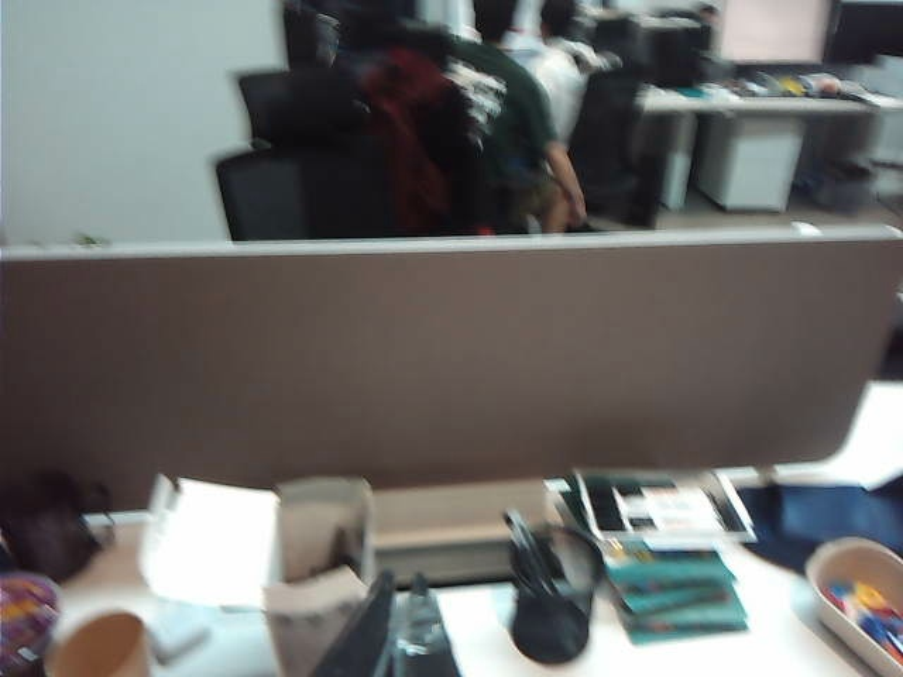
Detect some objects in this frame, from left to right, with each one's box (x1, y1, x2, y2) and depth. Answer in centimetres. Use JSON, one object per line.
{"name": "black bag", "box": [0, 472, 100, 583], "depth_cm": 68.0}
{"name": "beige plastic bin", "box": [47, 612, 151, 677], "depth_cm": 56.3}
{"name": "open cardboard box", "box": [138, 475, 374, 608], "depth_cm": 52.2}
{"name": "black office chair", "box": [216, 134, 399, 241], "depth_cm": 176.6}
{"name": "black office chair", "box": [238, 66, 368, 147], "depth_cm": 165.9}
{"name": "black bag", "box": [505, 511, 604, 664], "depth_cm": 65.3}
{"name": "black office chair", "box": [569, 71, 663, 227], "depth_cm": 322.8}
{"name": "green packet", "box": [604, 546, 734, 591], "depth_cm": 68.3}
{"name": "green packet", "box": [621, 585, 728, 615], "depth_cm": 66.5}
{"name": "green packet", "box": [621, 588, 746, 632], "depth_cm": 67.2}
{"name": "green packet", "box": [628, 623, 748, 646], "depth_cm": 65.9}
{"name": "computer monitor", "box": [642, 18, 710, 87], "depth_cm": 359.6}
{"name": "computer monitor", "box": [720, 0, 832, 63], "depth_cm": 366.8}
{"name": "beige plastic bin", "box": [806, 537, 903, 677], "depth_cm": 69.6}

